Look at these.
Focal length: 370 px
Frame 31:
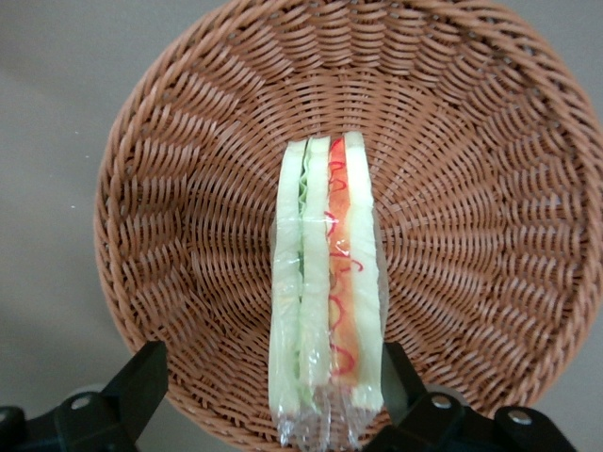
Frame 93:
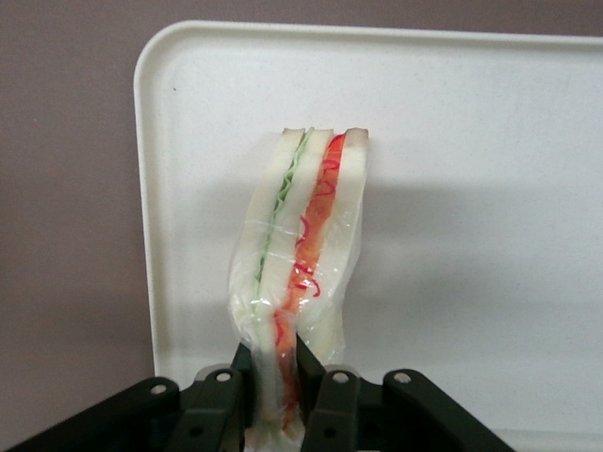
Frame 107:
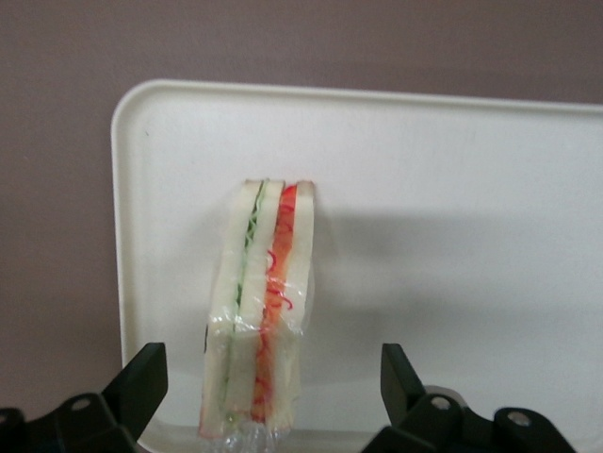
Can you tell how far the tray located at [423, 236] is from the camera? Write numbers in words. Ten inches
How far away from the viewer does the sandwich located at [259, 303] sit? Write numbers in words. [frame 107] Seven inches
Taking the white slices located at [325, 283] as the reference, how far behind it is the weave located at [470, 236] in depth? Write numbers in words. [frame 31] Three inches
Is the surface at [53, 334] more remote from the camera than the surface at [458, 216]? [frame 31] Yes
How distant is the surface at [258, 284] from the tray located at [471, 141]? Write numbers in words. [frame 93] Six inches
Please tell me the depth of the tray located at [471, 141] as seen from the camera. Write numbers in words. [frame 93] Eight inches
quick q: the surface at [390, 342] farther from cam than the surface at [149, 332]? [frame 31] No
